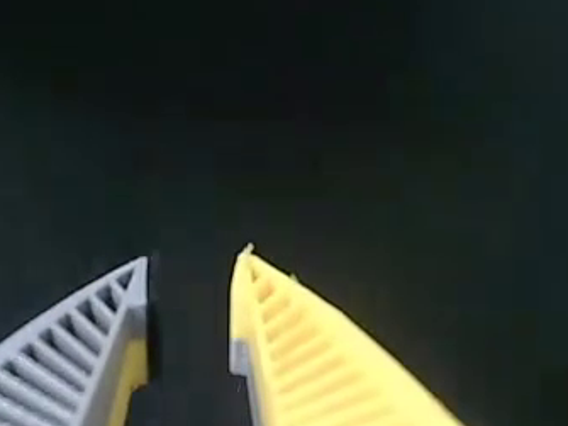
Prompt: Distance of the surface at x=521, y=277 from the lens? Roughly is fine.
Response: approx. 257mm

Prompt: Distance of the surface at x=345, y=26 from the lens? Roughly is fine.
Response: approx. 332mm

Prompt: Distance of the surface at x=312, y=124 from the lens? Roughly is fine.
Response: approx. 299mm

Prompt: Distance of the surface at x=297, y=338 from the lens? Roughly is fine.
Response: approx. 107mm

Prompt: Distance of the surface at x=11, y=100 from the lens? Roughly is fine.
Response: approx. 311mm

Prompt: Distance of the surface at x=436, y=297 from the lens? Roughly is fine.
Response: approx. 253mm

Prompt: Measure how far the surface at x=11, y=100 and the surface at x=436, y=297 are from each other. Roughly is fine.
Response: approx. 188mm

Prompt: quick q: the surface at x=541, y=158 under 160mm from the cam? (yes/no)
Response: no

